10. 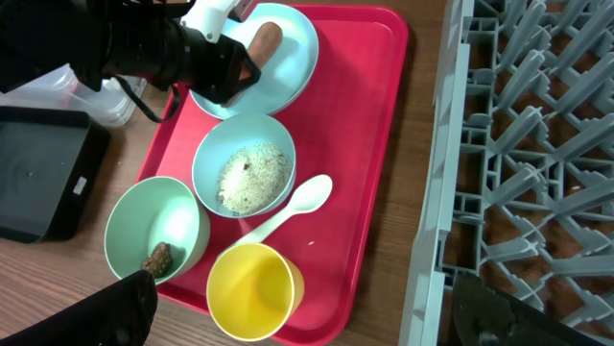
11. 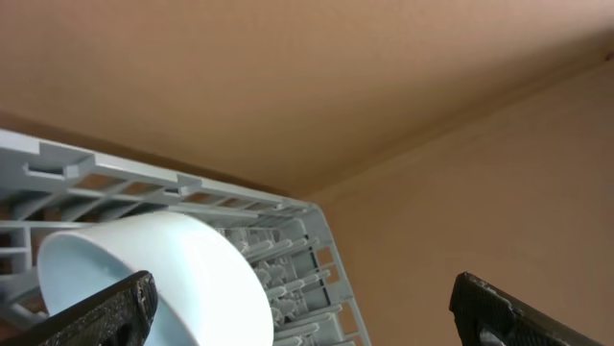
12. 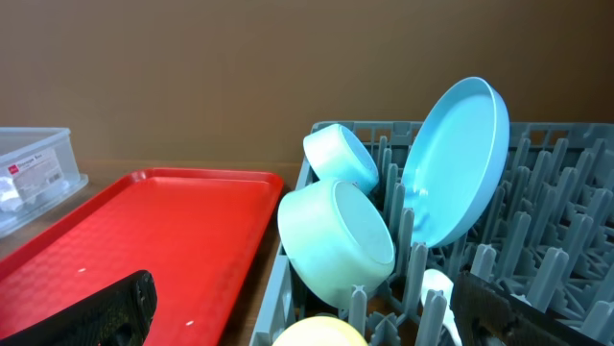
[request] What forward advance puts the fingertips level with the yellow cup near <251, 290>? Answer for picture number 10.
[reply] Close to 6.6 in.
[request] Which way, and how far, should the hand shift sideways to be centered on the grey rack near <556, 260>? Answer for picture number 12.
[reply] My estimate is 7.7 in to the right.
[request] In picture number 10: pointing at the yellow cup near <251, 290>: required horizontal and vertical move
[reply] Correction is 2.1 in to the left and 6.8 in down.
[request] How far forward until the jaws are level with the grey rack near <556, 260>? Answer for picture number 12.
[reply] 4.8 in along the approach axis.
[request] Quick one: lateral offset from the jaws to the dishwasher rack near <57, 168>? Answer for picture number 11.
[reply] Probably 5.7 in to the left.
